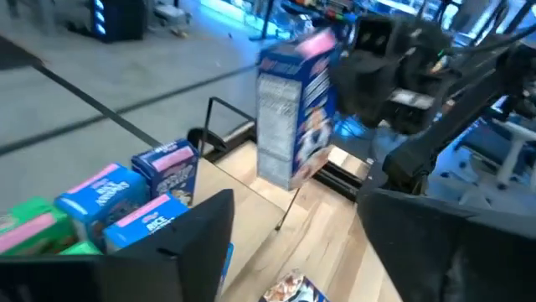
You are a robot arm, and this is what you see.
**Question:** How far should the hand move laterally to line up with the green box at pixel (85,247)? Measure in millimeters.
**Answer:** 158 millimeters to the left.

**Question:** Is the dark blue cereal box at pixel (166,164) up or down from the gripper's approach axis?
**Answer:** Down.

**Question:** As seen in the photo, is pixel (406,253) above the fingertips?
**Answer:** No.

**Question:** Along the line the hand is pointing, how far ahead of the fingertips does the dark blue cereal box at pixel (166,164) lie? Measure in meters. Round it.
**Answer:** ~0.19 meters.

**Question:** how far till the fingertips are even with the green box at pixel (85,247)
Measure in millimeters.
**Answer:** ~78 millimeters.

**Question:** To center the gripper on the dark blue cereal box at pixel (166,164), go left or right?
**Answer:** Left.

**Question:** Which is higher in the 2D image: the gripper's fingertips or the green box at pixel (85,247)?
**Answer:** The gripper's fingertips.

